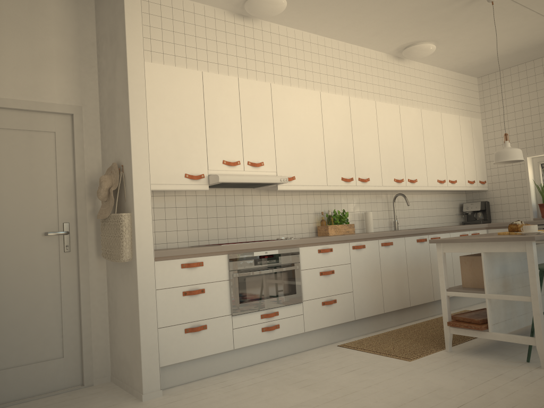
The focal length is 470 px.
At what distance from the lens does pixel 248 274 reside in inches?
140

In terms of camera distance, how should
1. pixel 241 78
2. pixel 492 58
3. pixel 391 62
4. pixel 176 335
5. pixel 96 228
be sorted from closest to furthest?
pixel 176 335, pixel 96 228, pixel 241 78, pixel 391 62, pixel 492 58

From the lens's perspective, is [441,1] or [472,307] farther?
[472,307]

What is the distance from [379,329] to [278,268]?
1.42 m

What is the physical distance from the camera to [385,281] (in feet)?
14.8

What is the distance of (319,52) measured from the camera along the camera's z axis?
15.1ft

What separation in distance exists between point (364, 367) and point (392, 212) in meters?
2.56

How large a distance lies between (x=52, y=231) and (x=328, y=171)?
2.45m

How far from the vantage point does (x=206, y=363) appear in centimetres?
337

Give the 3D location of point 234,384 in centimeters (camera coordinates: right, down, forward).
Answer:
(-26, 124, 317)

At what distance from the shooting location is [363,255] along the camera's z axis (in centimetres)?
437

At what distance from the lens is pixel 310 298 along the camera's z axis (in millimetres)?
3933

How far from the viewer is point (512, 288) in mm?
3595

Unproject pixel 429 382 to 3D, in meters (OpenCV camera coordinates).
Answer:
(0.99, 1.14, 2.95)

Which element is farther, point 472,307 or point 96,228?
point 472,307

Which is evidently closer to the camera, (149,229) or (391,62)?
(149,229)

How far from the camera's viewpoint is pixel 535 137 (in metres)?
5.80

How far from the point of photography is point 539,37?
5071mm

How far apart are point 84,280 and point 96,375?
685mm

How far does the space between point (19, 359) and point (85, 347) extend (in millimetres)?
414

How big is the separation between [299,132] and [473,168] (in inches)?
115

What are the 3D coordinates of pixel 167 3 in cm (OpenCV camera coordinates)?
(-81, -152, 365)

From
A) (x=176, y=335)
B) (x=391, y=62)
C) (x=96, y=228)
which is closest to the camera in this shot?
(x=176, y=335)
